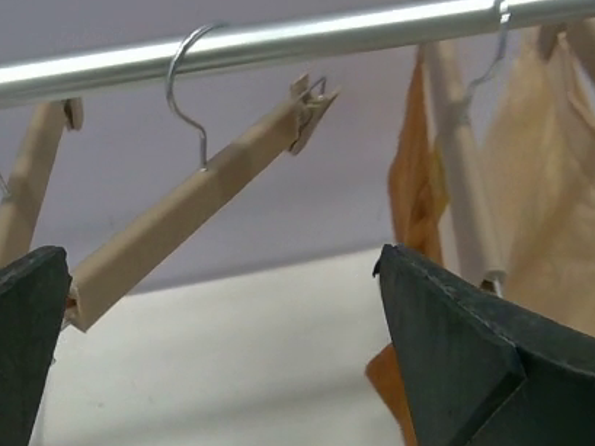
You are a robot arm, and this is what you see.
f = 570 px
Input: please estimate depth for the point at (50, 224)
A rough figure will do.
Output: about 58 cm
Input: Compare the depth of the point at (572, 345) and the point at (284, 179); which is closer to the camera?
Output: the point at (572, 345)
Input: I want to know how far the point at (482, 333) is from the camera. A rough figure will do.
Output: about 9 cm
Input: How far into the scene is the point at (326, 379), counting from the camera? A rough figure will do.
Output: about 62 cm
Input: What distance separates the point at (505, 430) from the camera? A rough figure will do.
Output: about 8 cm
